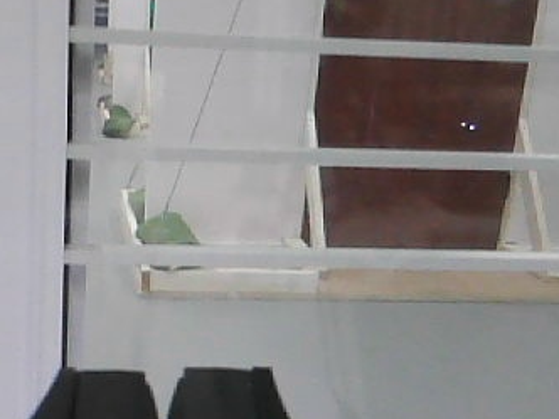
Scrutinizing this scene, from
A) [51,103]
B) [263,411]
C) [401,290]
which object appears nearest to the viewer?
[263,411]

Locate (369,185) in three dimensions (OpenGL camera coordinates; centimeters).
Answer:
(6.1, 1.6, -58.4)

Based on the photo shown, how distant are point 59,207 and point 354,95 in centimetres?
20.2

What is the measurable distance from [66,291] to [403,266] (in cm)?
22.9

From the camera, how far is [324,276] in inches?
22.51

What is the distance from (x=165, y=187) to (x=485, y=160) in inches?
8.05

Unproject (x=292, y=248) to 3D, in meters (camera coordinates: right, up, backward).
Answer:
(0.008, -0.025, -0.543)

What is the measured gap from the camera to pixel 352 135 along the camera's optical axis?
0.532 metres

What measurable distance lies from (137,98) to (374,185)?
0.588ft

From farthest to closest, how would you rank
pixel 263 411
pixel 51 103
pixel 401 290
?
pixel 401 290 → pixel 51 103 → pixel 263 411

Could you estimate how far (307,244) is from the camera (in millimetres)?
554

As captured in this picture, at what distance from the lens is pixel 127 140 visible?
504 mm

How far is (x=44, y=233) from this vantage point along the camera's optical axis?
18.91 inches

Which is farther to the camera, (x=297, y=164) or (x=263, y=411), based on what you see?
(x=297, y=164)

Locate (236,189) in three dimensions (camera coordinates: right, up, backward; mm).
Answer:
(-28, 13, -547)

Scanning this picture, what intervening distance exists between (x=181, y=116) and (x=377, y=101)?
0.416ft

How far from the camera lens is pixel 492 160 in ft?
1.819

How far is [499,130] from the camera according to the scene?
0.556 meters

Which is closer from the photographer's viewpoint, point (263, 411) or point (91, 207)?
point (263, 411)

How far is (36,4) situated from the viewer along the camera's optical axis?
447mm

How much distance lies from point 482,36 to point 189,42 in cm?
18.6

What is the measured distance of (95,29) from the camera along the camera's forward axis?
0.471m
